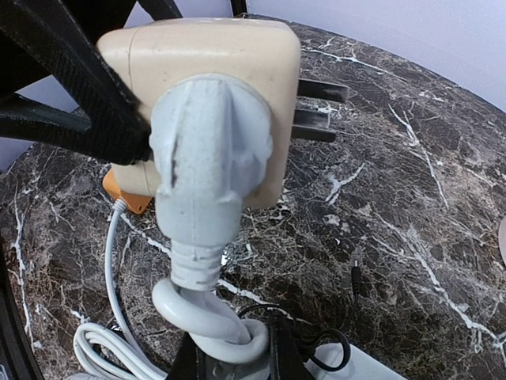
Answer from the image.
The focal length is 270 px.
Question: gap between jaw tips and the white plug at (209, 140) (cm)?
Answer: 7.5

